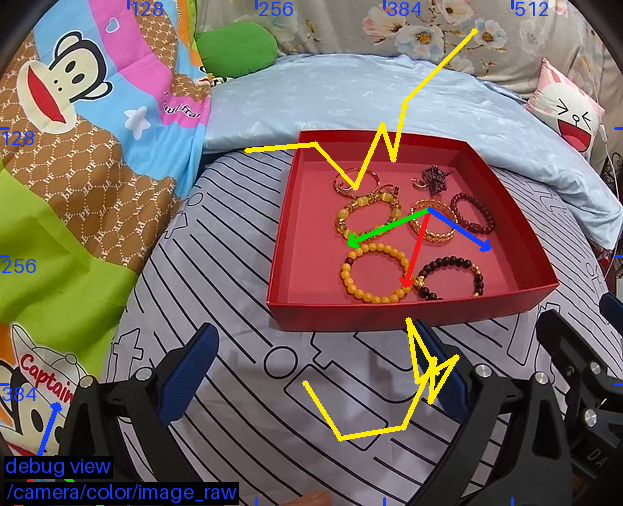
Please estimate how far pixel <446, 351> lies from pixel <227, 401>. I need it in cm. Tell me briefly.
The distance is about 15.1 centimetres.
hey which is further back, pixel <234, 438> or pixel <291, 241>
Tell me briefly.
Pixel <291, 241> is further away.
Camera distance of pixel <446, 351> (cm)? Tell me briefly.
Roughly 7.6 centimetres from the viewpoint.
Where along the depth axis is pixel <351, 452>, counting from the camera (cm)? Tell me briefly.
It's roughly 11.9 centimetres from the lens.
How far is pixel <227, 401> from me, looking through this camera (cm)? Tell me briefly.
It's 14.5 centimetres away.
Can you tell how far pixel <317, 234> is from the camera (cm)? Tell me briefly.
Maybe 23.4 centimetres.
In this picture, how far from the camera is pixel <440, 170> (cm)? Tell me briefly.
It's 27.9 centimetres away.
